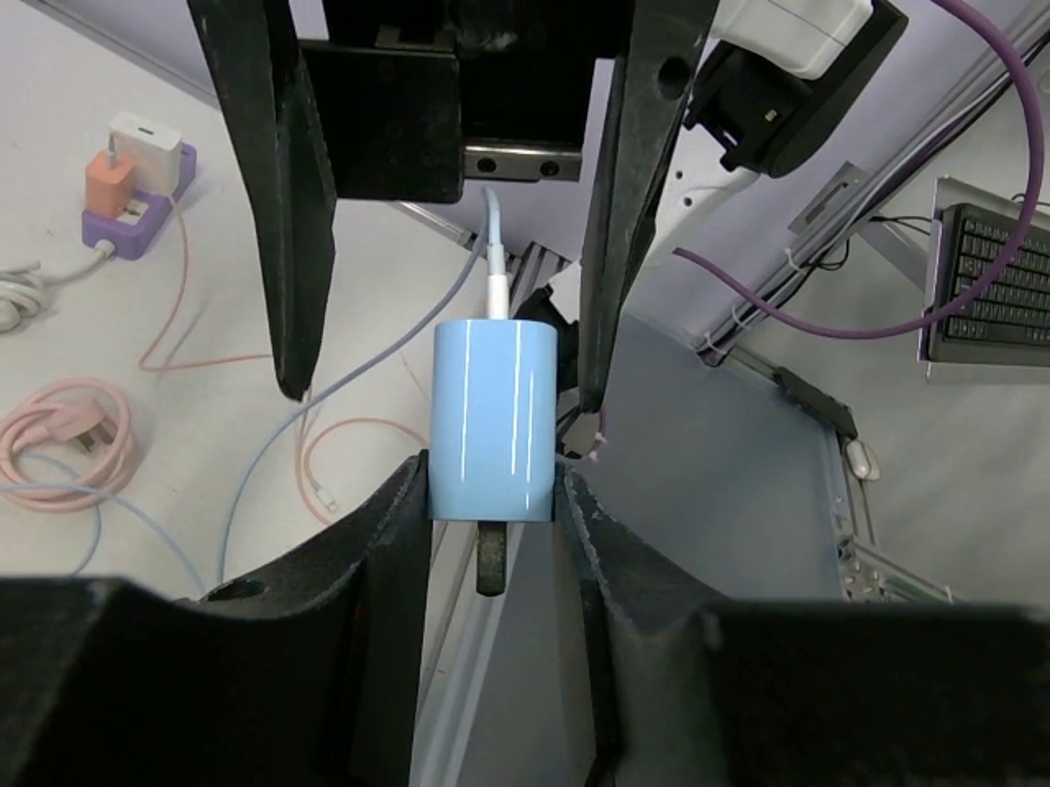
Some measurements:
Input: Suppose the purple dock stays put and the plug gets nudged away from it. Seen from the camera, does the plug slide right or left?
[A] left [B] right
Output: B
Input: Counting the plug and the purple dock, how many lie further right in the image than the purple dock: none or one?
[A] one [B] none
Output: A
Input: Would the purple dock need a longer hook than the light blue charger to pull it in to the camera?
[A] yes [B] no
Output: A
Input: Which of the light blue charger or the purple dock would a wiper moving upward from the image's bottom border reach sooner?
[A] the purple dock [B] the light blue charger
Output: B
